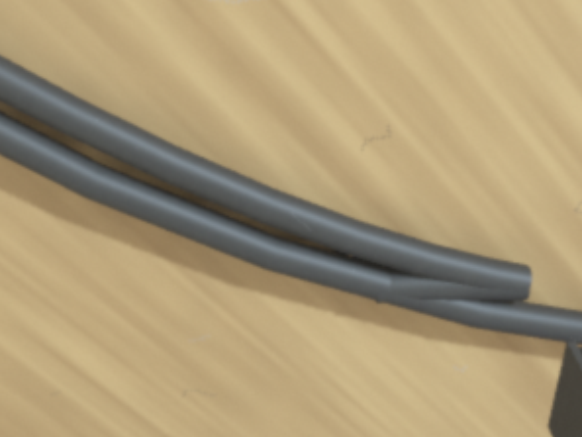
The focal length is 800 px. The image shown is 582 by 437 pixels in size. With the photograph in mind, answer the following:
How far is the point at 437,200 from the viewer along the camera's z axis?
15.5 cm

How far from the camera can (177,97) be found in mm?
141

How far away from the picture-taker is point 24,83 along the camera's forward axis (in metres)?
0.132

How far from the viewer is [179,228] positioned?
14.7 cm

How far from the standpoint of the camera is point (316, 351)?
0.568 feet

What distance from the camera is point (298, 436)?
18.6cm

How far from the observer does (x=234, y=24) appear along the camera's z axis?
0.440 ft
